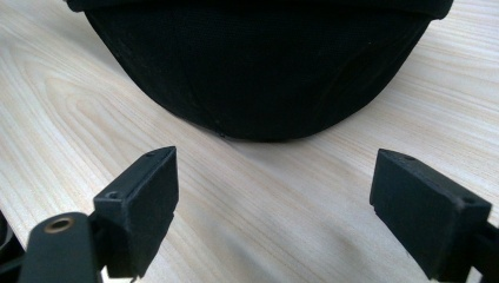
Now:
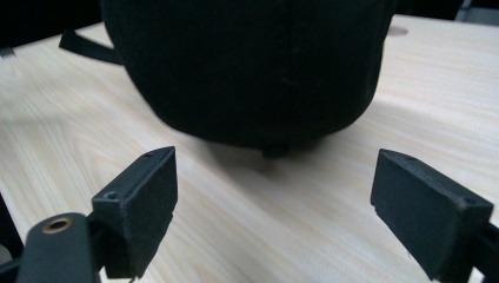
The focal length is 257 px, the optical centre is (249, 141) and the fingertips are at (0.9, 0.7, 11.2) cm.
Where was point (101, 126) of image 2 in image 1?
[55, 48]
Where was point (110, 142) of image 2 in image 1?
[65, 63]
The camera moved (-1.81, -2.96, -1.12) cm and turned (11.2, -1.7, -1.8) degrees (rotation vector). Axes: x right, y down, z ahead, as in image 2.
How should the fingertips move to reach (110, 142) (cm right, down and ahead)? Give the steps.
Same point in image 1: (65, 63)
Lens distortion: small
Without the rotation = (65, 63) rotated by (-11.2, 1.7, 1.8) degrees = (85, 111)
Disparity in y = 111 - 142 = -31 px
Pixels from centre = 111 - 141 = -30 px
Depth = (focal length * move down - pixels from centre * move ahead) / disparity = (257 * (-2.96) - (-30) * (-1.12)) / (-31) = (-760.72 - 33.6) / (-31) = -794.32 / (-31) = 25.6 cm
Right of the camera ≈ -14.0 cm
Down from the camera ≈ 0.1 cm
Offset = (right, down, depth) - fingertips = (-14.0, 0.1, 25.6) - (0.9, 0.7, 11.2) = (-14.9, -0.6, 14.4) cm
If I closed now, would that point be between the fingertips? no
